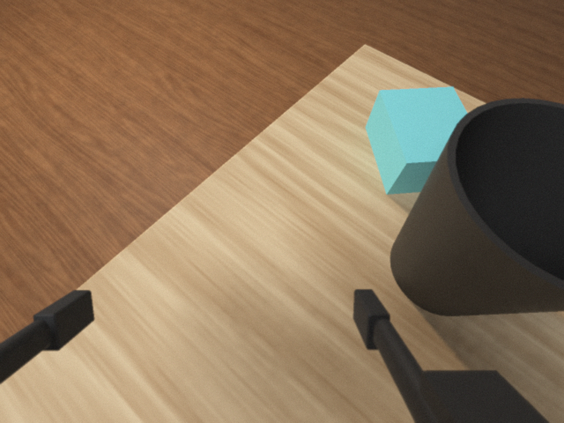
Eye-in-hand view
* **distance camera to point (462, 71):** 156.5 cm
* **dist the cup at (508, 198) to the block at (411, 134):** 6.7 cm
* **depth of the block at (411, 134):** 19.5 cm
* **camera range gap point (6, 45) over point (120, 331):** 138.8 cm
* **d(point (77, 64), point (462, 71)):** 197.8 cm
* **further back: point (11, 292) or the cup at (508, 198):** Point (11, 292)
* **point (77, 64) camera range:** 150.0 cm
* **point (355, 145)/point (96, 80) closer to camera:** Point (355, 145)
